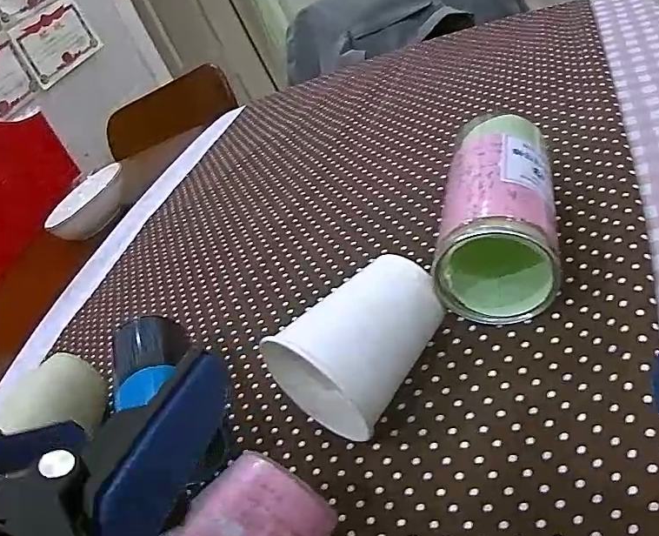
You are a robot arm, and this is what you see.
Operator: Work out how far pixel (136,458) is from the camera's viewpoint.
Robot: 0.08 meters, roughly.
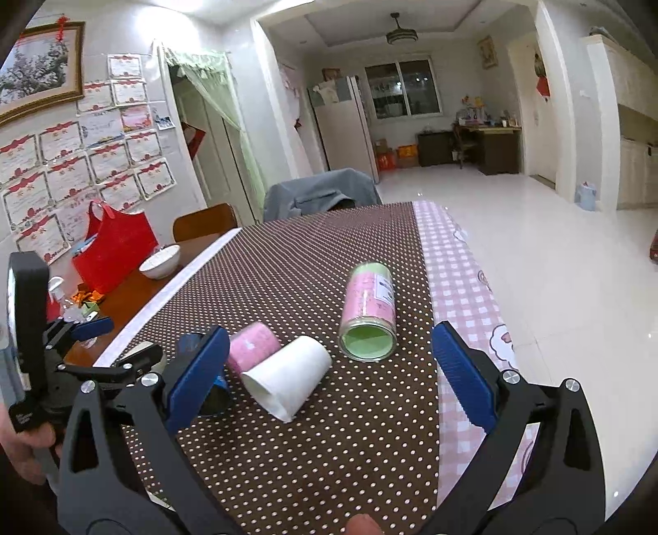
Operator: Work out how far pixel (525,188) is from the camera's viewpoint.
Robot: 2.43 meters, roughly.
